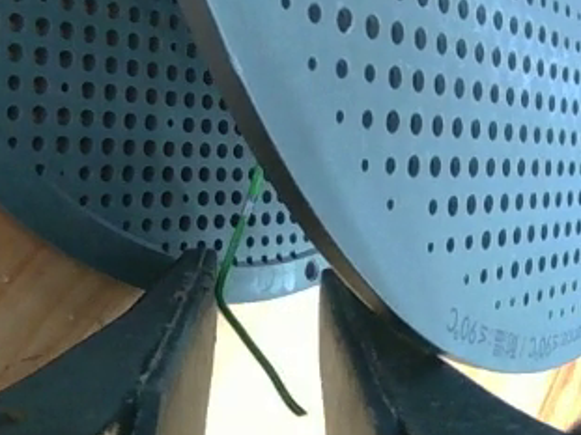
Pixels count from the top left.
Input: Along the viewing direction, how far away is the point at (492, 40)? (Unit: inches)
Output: approx. 4.3 inches
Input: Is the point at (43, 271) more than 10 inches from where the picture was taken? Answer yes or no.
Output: no
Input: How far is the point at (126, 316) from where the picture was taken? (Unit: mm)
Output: approx. 111 millimeters
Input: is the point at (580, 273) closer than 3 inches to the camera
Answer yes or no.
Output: no
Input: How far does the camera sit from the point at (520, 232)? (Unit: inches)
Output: approx. 4.7 inches
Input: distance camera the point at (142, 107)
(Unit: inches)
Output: approx. 5.4 inches
